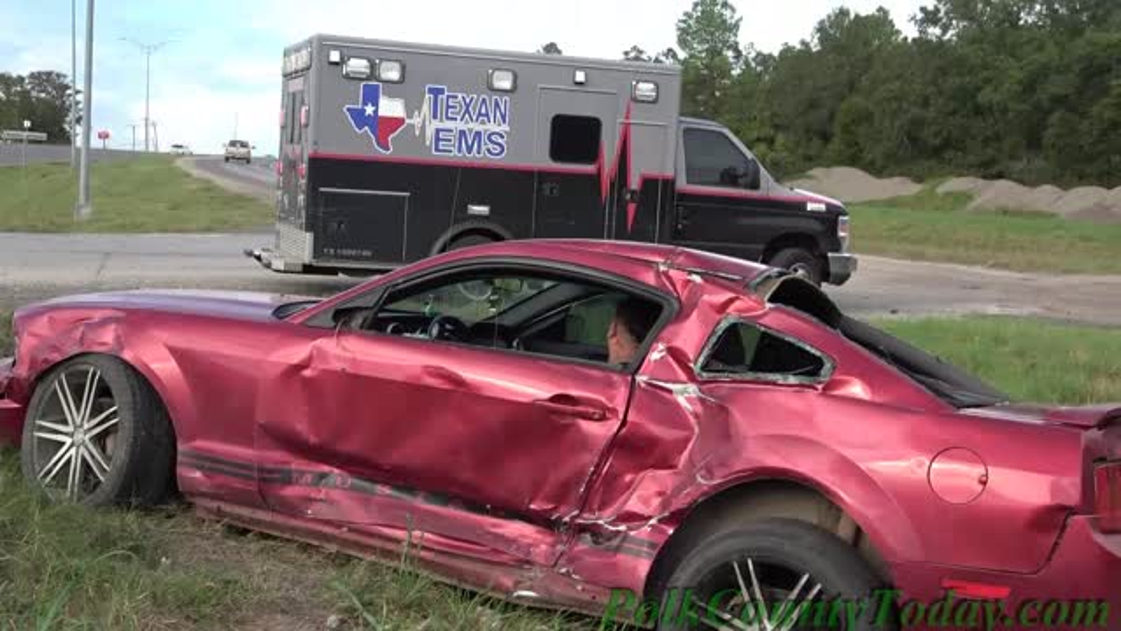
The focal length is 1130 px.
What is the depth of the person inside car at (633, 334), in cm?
429.9
